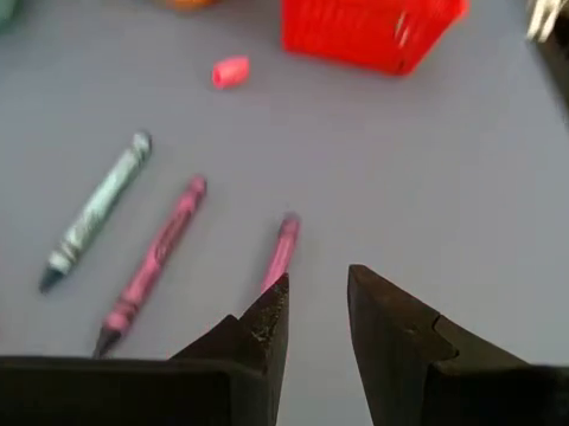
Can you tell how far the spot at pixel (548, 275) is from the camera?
roughly 0.200 meters

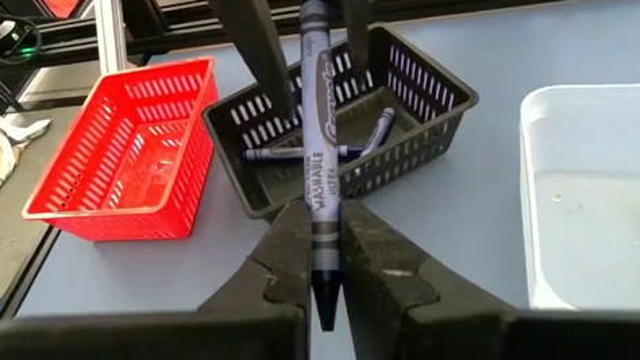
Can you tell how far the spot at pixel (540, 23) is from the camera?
roughly 0.382 meters

